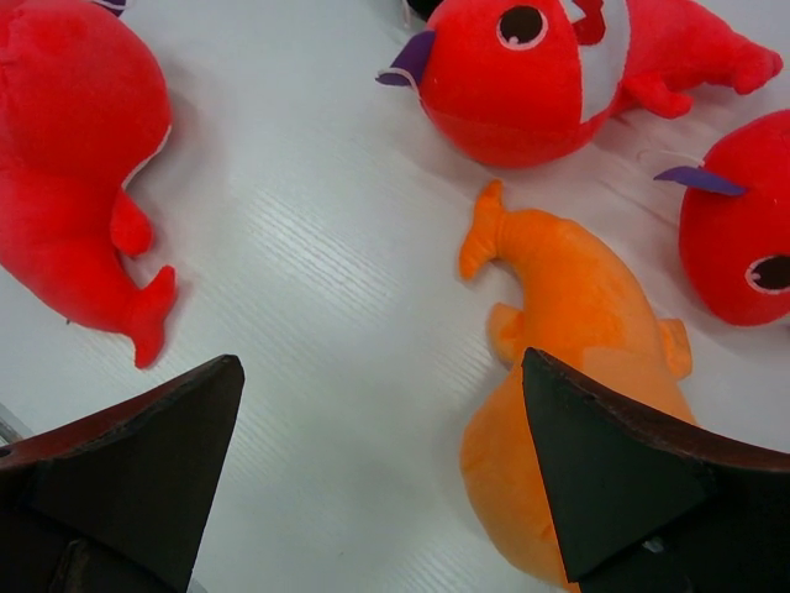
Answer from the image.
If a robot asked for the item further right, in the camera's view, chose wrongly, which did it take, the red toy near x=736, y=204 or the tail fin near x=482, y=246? the tail fin
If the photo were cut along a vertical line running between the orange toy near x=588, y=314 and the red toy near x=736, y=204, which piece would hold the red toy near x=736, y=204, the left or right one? right
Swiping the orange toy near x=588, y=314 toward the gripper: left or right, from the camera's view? left
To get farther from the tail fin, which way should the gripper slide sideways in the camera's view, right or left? left
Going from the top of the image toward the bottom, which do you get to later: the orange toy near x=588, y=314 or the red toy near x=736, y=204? the orange toy
